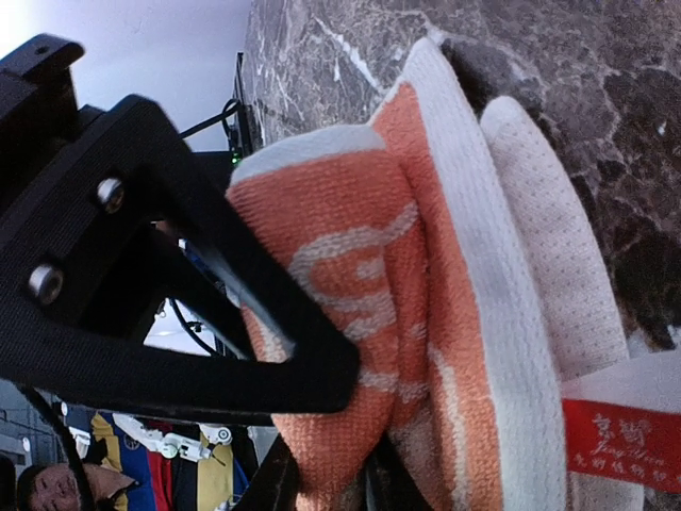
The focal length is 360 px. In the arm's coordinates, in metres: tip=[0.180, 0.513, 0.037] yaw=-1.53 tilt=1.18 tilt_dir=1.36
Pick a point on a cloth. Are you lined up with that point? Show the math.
Cloth: pixel (388, 215)
Spot straight below the gripper: (422, 412)
Error right in the picture ≈ 0.010 m, after correcting for the viewing angle (in raw pixels, the point is left of the landing spot)
Error up in the picture ≈ 0.063 m
Picture right, in the arm's axes = (cos(yaw), sin(yaw)) = (cos(-1.53), sin(-1.53)) = (0.041, -0.999)
Picture up, in the arm's axes = (-sin(yaw), cos(yaw)) = (0.999, 0.041)
Move = error right · picture right + error up · picture up = 0.010 · (0.041, -0.999) + 0.063 · (0.999, 0.041) = (0.063, -0.007) m
New position = tip + move = (0.180, 0.513) + (0.063, -0.007) = (0.243, 0.506) m
Length of the move = √(0.063² + (-0.007)²) = 0.063 m
Lined up (within 0.02 m)? 0.063 ≥ 0.02, so no
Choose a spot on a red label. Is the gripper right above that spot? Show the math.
Red label: pixel (615, 442)
Spot straight below the gripper: (422, 412)
Error right in the picture ≈ 0.060 m
Error up in the picture ≈ 0.030 m, after correcting for the viewing angle (in raw pixels, the point is below the landing spot)
Picture right, in the arm's axes = (cos(yaw), sin(yaw)) = (cos(-1.53), sin(-1.53)) = (0.041, -0.999)
Picture up, in the arm's axes = (-sin(yaw), cos(yaw)) = (0.999, 0.041)
Move = error right · picture right + error up · picture up = 0.060 · (0.041, -0.999) + 0.030 · (0.999, 0.041) = (0.032, -0.059) m
New position = tip + move = (0.180, 0.513) + (0.032, -0.059) = (0.212, 0.454) m
Length of the move = √(0.032² + (-0.059)²) = 0.067 m
Lined up (within 0.02 m)? 0.067 ≥ 0.02, so no
